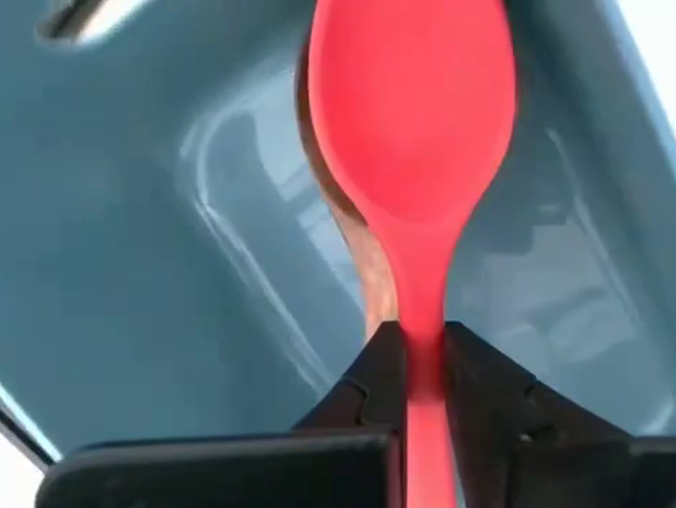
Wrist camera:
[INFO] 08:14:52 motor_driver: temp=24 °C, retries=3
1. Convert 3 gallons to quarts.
12 quarts
2. Work out whether the spot at pixel column 651, row 267 or the spot at pixel column 403, row 412 is the more distant one. Reply in plain English.
From the camera's viewpoint, the farther of the spot at pixel column 651, row 267 and the spot at pixel column 403, row 412 is the spot at pixel column 651, row 267.
3. Which has the larger depth value, the spot at pixel column 72, row 344 or the red silicone spoon near column 413, row 100? Reply in plain English.
Of the two, the spot at pixel column 72, row 344 and the red silicone spoon near column 413, row 100, the farther is the spot at pixel column 72, row 344.
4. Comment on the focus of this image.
Somewhat soft and blurry
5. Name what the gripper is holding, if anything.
A red spoon
6. Tell me how far into the scene the spot at pixel column 383, row 390 sits, measured from the camera. Give it in mm. Reply in plain English.
The spot at pixel column 383, row 390 lies at roughly 70 millimeters from the camera.
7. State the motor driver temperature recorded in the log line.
24 °C
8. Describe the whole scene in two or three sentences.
A dark gripper reaches in from the bottom of the view, with a red spoon between its fingers. Behind the spoon is a glossy blue-grey container with a brownish, spoon-like object partly hidden in it. Bright white areas show past the container's edges.
9. closer one? the spot at pixel column 2, row 207 / the spot at pixel column 357, row 297
Reply in plain English.
Between the spot at pixel column 357, row 297 and the spot at pixel column 2, row 207, the nearer to the camera turns out to be the spot at pixel column 2, row 207.
